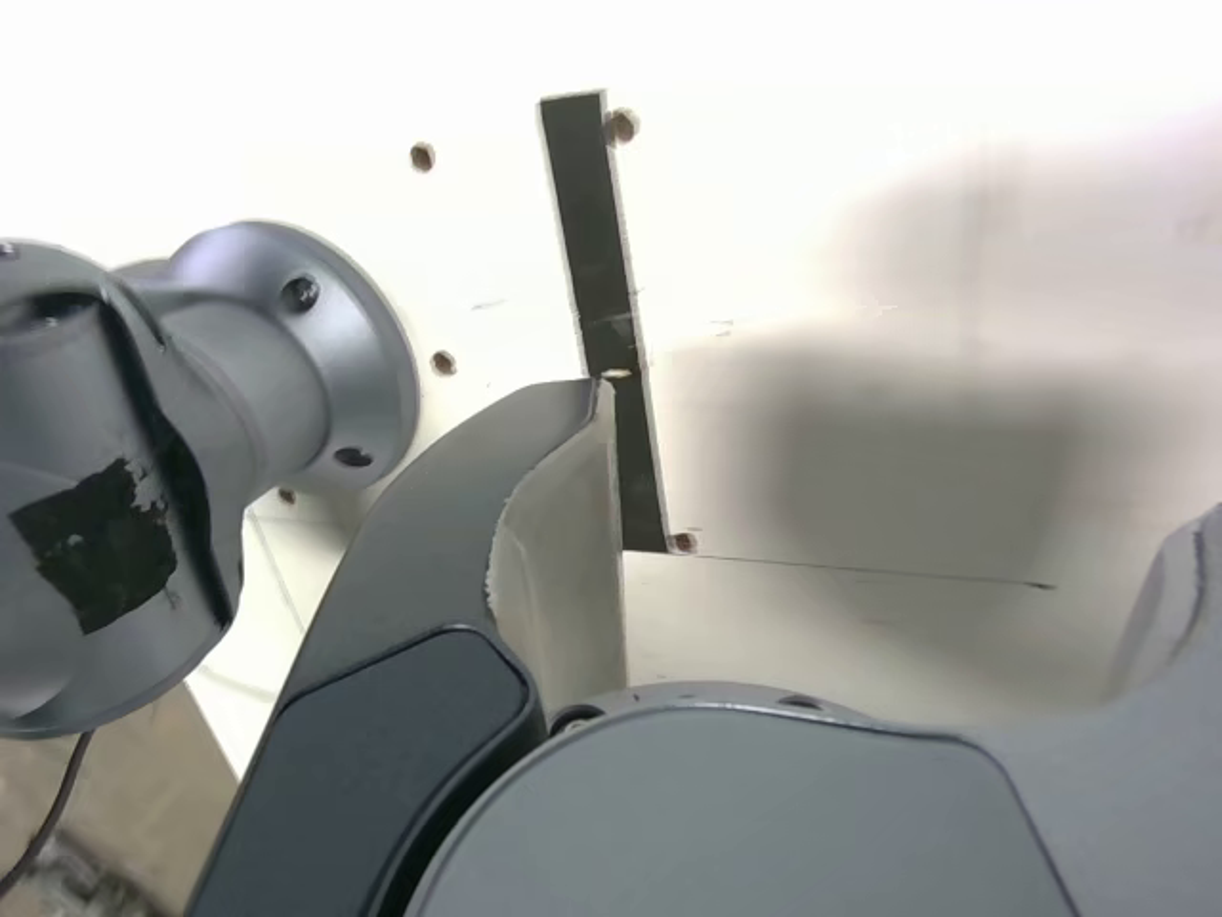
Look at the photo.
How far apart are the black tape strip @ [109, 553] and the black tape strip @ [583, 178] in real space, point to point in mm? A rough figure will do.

160 millimetres

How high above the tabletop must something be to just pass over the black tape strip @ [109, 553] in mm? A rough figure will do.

124 millimetres

